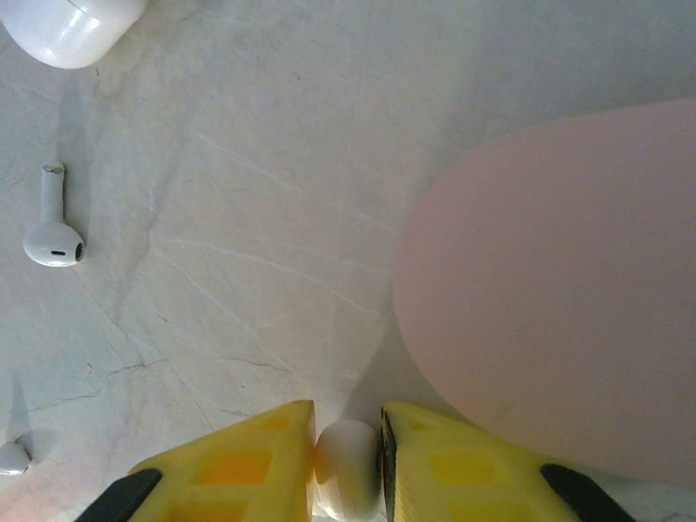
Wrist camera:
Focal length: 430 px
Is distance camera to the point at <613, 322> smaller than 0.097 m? yes
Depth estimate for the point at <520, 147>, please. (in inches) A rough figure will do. 3 in
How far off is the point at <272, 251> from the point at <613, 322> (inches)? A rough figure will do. 3 in
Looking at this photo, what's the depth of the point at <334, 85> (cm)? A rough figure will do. 8 cm
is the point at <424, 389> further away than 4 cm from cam yes
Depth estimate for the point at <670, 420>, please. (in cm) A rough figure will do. 7 cm
